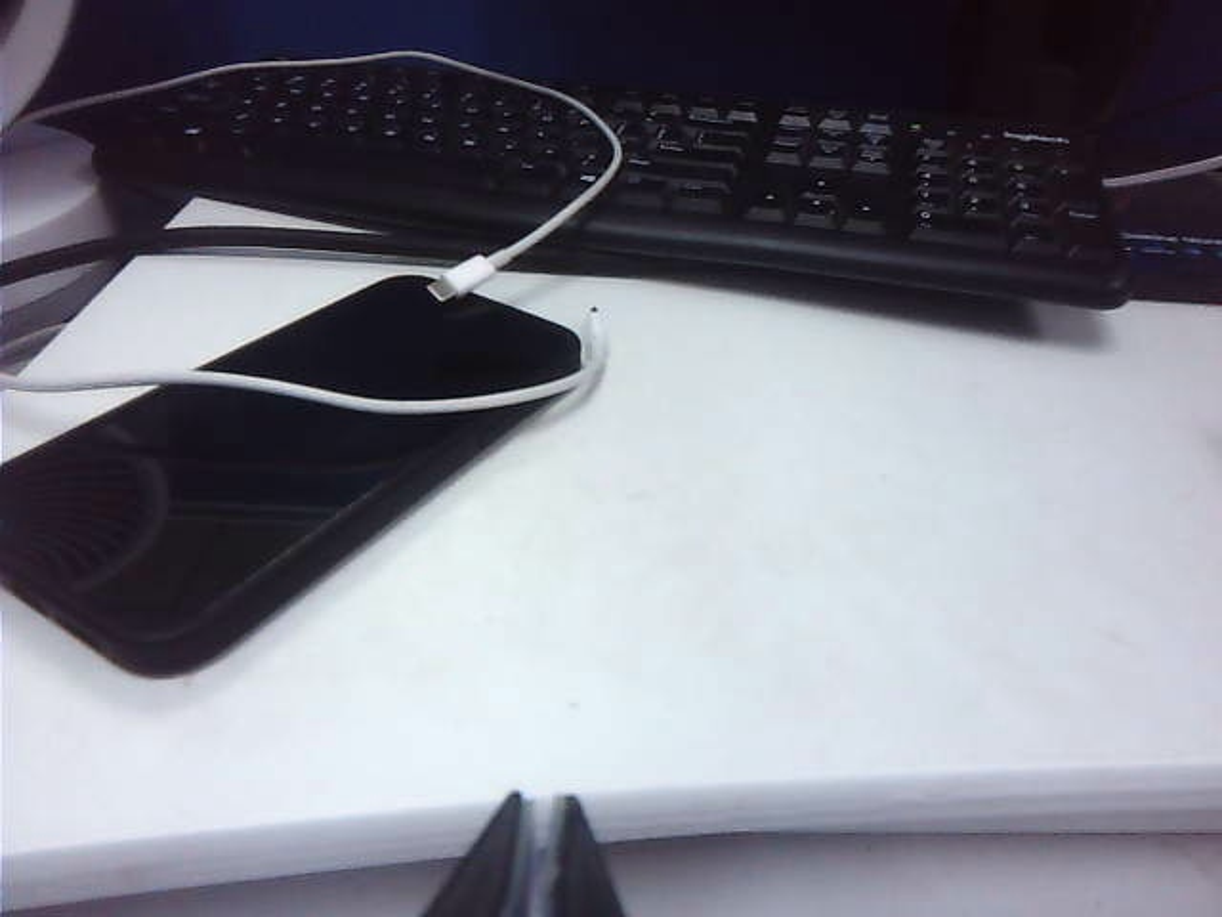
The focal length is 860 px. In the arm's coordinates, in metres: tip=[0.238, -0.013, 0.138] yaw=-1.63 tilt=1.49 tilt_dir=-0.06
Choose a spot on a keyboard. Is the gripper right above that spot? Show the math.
Keyboard: pixel (631, 172)
Spot straight below the gripper: below the picture
Gap right in the picture: about 0.007 m
Gap up in the picture: about 0.320 m
Picture right, in the arm's axes = (cos(yaw), sin(yaw)) = (cos(-1.63), sin(-1.63)) = (-0.059, -0.998)
Picture up, in the arm's axes = (-sin(yaw), cos(yaw)) = (0.998, -0.059)
Move = gap right * picture right + gap up * picture up = 0.007 * (-0.059, -0.998) + 0.320 * (0.998, -0.059) = (0.319, -0.026) m
New position = tip + move = (0.238, -0.013) + (0.319, -0.026) = (0.557, -0.039) m
Length of the move = sqrt(0.319^2 + (-0.026)^2) = 0.320 m
Lined up (within 0.02 m)? 0.320 >= 0.02, so no
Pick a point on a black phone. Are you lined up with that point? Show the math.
Black phone: pixel (251, 480)
Spot straight below the gripper: below the picture
Gap right in the picture: about -0.085 m
Gap up in the picture: about 0.121 m
Picture right, in the arm's axes = (cos(yaw), sin(yaw)) = (cos(-1.63), sin(-1.63)) = (-0.059, -0.998)
Picture up, in the arm's axes = (-sin(yaw), cos(yaw)) = (0.998, -0.059)
Move = gap right * picture right + gap up * picture up = -0.085 * (-0.059, -0.998) + 0.121 * (0.998, -0.059) = (0.126, 0.078) m
New position = tip + move = (0.238, -0.013) + (0.126, 0.078) = (0.364, 0.065) m
Length of the move = sqrt(0.126^2 + 0.078^2) = 0.148 m
Lined up (within 0.02 m)? 0.148 >= 0.02, so no
